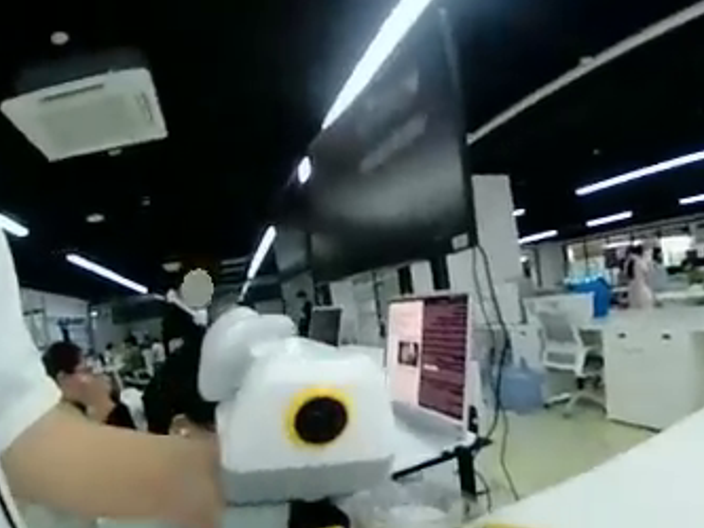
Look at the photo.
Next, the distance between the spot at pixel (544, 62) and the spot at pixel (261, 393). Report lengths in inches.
133.2 in

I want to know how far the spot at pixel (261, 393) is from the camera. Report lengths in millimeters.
162 mm

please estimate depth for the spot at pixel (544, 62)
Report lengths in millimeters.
2813 mm

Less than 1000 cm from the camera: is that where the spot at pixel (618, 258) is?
yes

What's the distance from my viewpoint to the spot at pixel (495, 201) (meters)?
5.215 m

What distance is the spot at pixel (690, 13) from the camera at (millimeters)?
1784 mm

